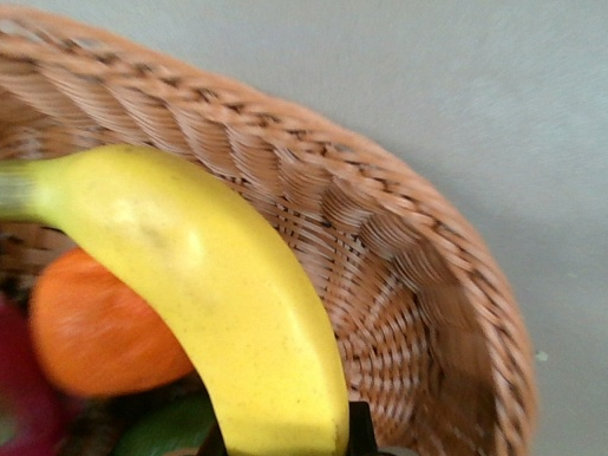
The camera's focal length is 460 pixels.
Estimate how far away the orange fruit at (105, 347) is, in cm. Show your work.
True size ≈ 6.0 cm
Endpoints: (43, 273), (141, 391)
Apparent size = √((141 - 43)² + (391 - 273)²) = 153 px
Distance from the camera = focal length × true size / apparent size = 460 × 6.0 / 153 = 18.0 cm
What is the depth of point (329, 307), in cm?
23.1
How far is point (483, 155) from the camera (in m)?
0.218
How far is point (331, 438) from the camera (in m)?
0.124
